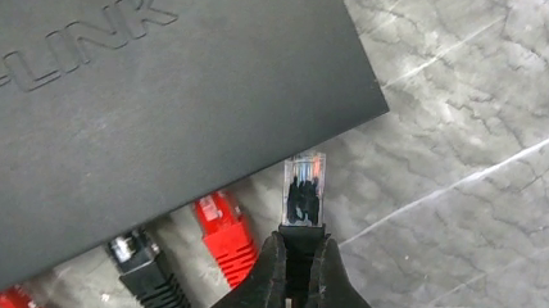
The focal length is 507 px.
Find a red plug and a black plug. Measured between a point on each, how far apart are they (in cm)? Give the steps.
Red plug: at (221, 238), depth ≈ 15.0 cm
Black plug: at (142, 268), depth ≈ 15.1 cm
Gap in the image plane ≈ 2.6 cm
Depth gap = 15.1 − 15.0 = 0.1 cm
Distance = √(gap in the image plane² + depth gap²) = √(2.6² + 0.1²) = 2.6 cm
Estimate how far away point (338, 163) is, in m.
0.162
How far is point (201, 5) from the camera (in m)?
0.123
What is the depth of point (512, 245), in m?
0.171
